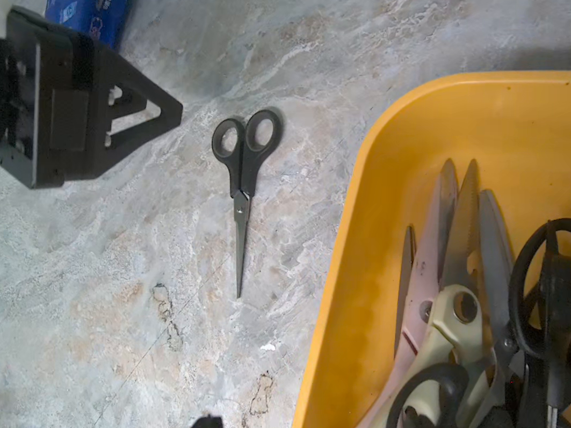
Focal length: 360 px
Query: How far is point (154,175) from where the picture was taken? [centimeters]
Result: Approximately 33.7 centimeters.
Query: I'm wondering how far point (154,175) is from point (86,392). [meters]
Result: Approximately 0.184 meters.
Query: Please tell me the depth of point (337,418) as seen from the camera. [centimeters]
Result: Approximately 18.3 centimeters.
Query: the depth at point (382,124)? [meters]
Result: Approximately 0.179 meters.
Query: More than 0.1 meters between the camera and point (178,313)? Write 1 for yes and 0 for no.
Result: 1
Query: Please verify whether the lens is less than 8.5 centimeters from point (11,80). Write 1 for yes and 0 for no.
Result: 0
